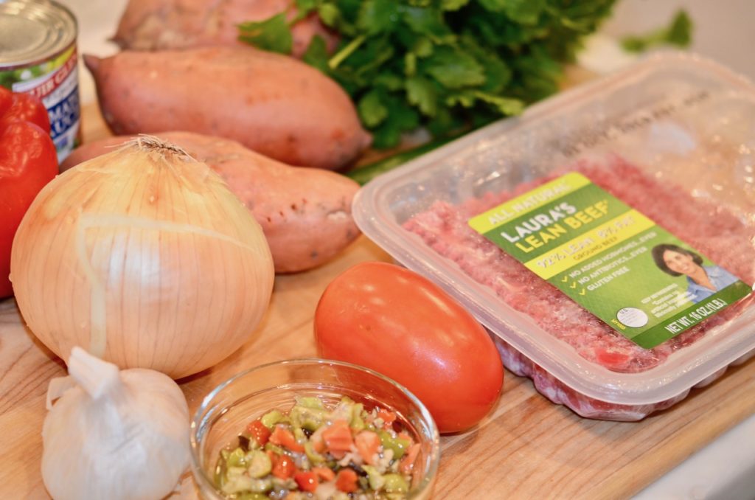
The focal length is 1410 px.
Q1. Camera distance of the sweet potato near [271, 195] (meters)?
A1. Approx. 0.596 meters.

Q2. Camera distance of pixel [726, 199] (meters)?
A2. Approx. 0.634 meters.

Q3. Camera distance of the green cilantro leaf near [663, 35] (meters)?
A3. Approx. 0.848 meters.

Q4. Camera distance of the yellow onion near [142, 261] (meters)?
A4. Approx. 0.507 meters.

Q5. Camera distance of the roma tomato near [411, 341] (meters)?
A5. Approx. 0.533 meters.

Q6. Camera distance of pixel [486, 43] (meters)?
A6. Approx. 0.705 meters.

